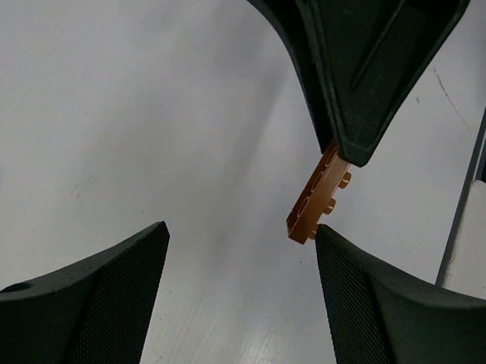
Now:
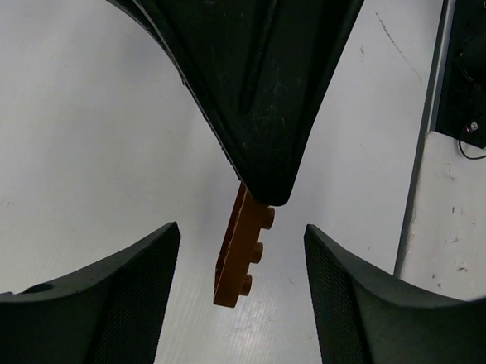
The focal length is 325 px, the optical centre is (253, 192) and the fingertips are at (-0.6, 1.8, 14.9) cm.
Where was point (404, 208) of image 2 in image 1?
[444, 246]
